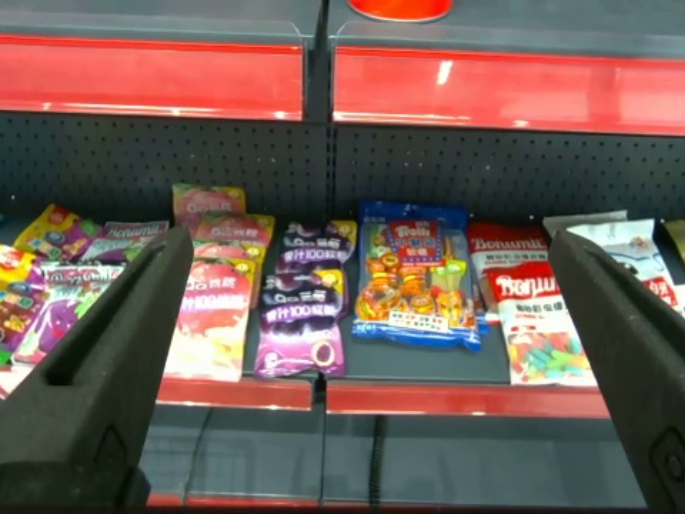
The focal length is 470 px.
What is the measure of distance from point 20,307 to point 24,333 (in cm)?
3.9

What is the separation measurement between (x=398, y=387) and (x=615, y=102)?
383 mm

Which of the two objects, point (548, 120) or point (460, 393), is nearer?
point (548, 120)

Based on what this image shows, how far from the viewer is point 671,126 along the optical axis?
27.9 cm

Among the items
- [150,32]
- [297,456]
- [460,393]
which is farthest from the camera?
[297,456]

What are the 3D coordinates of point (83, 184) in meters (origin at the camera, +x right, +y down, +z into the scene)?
(-0.399, -0.111, 0.717)

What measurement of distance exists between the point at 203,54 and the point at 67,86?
3.40 inches

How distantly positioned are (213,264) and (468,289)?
13.23 inches

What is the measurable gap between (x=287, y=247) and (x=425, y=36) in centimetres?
43.1

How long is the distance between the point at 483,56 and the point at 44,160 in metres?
0.676

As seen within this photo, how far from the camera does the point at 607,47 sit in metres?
0.267

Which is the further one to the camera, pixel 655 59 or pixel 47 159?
pixel 47 159

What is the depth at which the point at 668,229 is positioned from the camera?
0.737 meters

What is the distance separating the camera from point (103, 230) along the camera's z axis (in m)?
0.705

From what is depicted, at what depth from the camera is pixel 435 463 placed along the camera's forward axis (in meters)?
0.810

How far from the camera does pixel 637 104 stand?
0.275m

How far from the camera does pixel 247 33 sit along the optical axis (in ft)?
0.856

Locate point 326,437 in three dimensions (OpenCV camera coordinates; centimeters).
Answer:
(-3.0, 31.5, 81.2)

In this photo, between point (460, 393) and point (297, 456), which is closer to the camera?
point (460, 393)

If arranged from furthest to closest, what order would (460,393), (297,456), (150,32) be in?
(297,456) > (460,393) > (150,32)

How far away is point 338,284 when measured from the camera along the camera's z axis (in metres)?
0.628

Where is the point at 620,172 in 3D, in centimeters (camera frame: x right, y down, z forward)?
(40.9, -12.5, 69.7)

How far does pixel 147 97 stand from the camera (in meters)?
0.278
